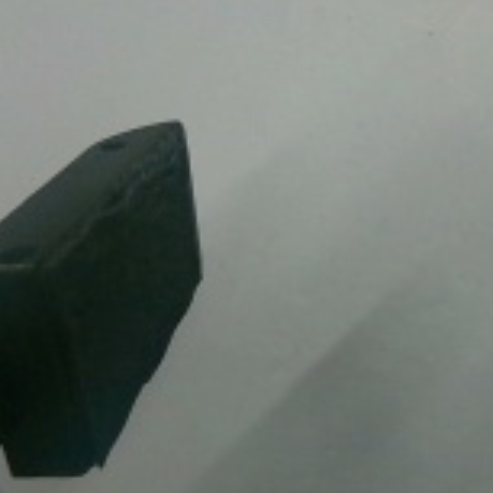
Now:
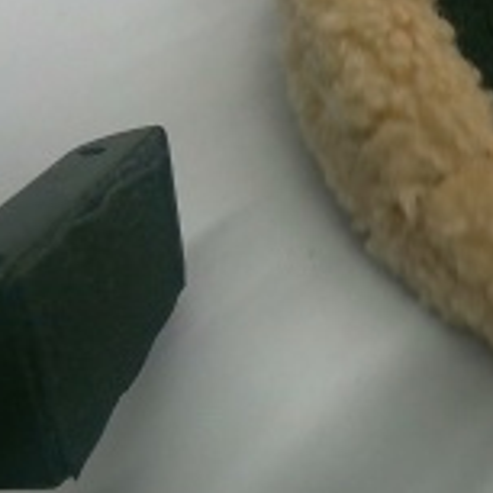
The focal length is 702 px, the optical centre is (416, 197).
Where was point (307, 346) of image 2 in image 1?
out of view
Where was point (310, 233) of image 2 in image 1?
out of view
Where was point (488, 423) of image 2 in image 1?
out of view
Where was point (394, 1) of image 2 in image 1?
out of view
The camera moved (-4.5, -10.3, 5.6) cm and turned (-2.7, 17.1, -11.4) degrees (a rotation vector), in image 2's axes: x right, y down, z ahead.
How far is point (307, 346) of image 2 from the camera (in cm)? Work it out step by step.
In image 1: out of view, so can't triangulate
Depth by eye: about 10.9 cm
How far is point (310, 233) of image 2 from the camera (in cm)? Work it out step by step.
In image 1: out of view, so can't triangulate
Depth by eye: about 11.9 cm
